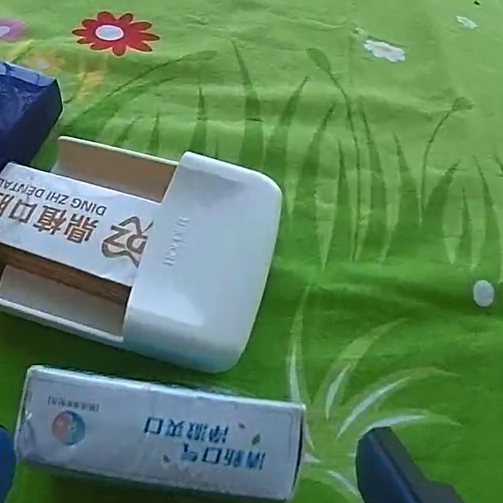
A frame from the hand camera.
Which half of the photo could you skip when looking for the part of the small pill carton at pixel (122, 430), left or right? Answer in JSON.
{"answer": "right"}

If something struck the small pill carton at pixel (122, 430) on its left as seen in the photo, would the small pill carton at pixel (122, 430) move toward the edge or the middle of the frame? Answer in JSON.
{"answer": "the middle"}

